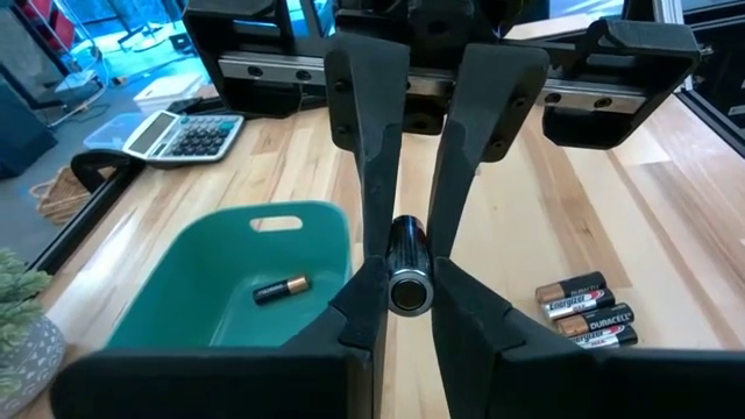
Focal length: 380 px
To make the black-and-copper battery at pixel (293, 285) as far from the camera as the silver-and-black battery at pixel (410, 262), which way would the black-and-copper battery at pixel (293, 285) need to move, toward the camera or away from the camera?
Toward the camera
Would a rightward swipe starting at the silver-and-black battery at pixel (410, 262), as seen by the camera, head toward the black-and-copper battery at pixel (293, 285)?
No
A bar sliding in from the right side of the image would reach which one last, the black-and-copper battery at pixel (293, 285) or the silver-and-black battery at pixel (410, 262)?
The black-and-copper battery
